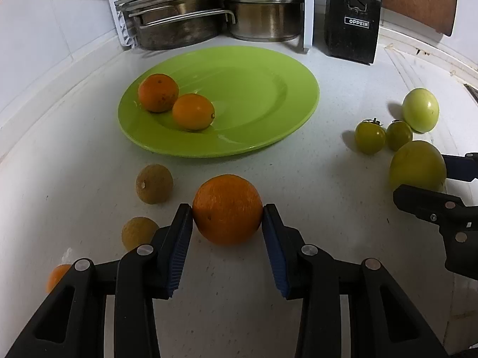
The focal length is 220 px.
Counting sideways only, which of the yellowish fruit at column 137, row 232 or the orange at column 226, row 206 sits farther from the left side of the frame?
the orange
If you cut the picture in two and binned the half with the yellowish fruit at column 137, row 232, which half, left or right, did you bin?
left
